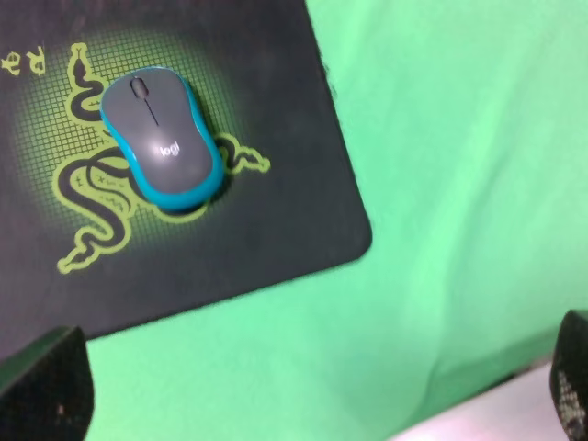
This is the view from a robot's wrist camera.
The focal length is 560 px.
**Which side of centre, left or right, is the only one the mouse is present in?**
left

**To slide the green snake logo toward the centre of the photo, which side of it should you push on, right or left?**
left

**In a right-to-left scan of the image, is the green snake logo met after or before the midpoint?**
after

**If a pan meant to centre the mouse went the right way but far too far, which edge of the view would the mouse drift toward, left or right?**
right

